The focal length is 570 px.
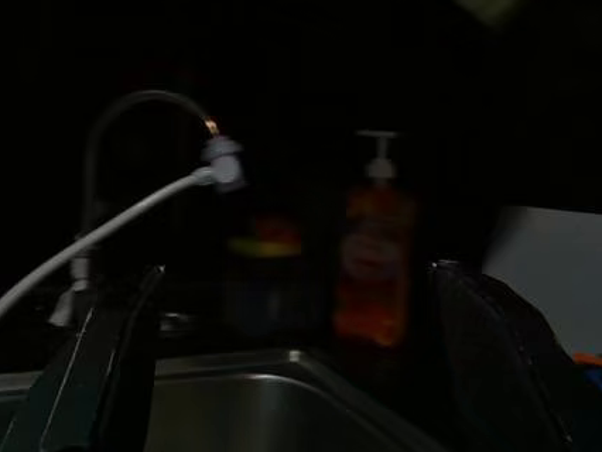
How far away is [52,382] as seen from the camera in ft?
0.229

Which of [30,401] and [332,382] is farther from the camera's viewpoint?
[332,382]

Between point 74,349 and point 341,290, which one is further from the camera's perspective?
point 341,290

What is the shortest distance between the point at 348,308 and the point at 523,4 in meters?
0.408

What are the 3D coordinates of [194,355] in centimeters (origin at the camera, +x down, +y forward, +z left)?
(15.7, 69.8, 13.1)

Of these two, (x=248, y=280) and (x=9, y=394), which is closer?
(x=9, y=394)

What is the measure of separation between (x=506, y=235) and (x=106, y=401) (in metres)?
0.790

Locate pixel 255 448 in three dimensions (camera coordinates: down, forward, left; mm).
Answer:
(265, 690, 55)

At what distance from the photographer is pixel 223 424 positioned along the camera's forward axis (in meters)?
0.680

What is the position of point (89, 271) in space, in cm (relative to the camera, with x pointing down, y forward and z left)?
(5.1, 63.3, 24.0)

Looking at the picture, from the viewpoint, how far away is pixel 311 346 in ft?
2.442

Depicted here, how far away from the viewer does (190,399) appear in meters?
0.661

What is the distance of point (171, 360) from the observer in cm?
68.0

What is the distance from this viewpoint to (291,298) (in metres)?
0.781

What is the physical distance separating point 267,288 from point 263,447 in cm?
19.4

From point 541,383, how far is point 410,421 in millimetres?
527

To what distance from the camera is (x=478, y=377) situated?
9.0cm

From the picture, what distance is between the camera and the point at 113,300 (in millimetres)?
83

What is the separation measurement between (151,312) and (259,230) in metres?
0.665

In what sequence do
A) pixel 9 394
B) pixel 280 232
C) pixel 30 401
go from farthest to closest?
pixel 280 232
pixel 9 394
pixel 30 401

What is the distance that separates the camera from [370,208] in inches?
28.66

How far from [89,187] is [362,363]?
38.7 centimetres

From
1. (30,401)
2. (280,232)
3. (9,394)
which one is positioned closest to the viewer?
(30,401)
